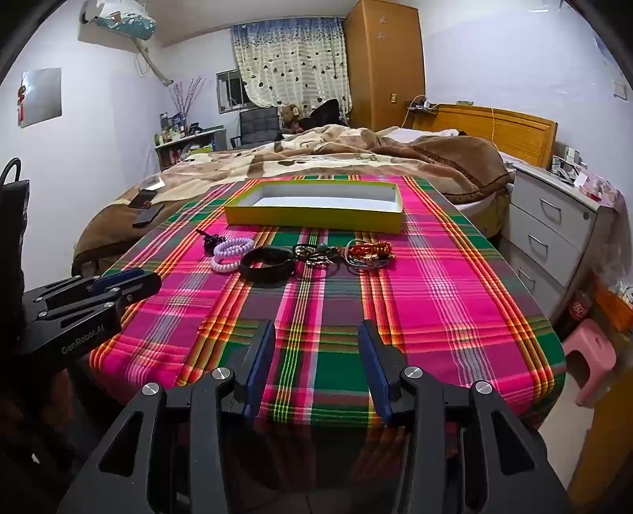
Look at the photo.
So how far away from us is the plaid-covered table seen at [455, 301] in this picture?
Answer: 0.213 m
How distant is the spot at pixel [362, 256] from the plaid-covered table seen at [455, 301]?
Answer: 0.114 m
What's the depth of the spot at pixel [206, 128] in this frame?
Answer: 2.319 m
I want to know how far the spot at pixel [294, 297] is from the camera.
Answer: 0.235 m
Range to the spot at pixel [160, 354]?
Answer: 0.177 m
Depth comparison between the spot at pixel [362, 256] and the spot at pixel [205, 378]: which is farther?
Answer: the spot at pixel [362, 256]
